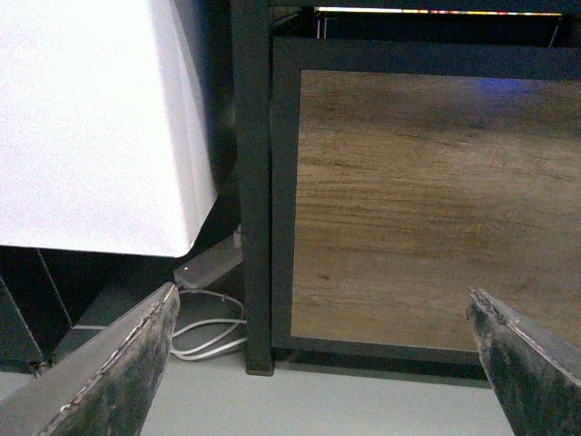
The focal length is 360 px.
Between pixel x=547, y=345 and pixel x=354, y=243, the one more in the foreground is pixel x=547, y=345.
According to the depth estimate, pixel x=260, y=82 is 36.6 cm from the camera.
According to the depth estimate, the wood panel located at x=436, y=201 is 42.3 cm from the camera.
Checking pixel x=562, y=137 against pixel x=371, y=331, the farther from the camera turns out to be pixel x=371, y=331.
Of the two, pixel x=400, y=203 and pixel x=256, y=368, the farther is pixel x=256, y=368.
